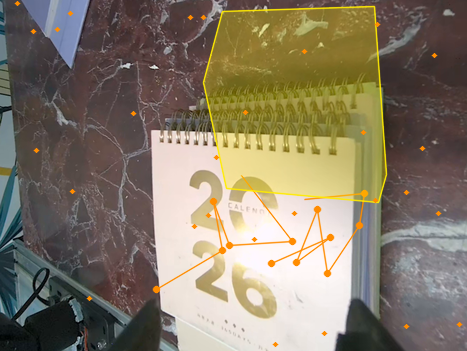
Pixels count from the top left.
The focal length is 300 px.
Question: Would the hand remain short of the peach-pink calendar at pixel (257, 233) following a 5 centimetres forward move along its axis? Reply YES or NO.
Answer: YES.

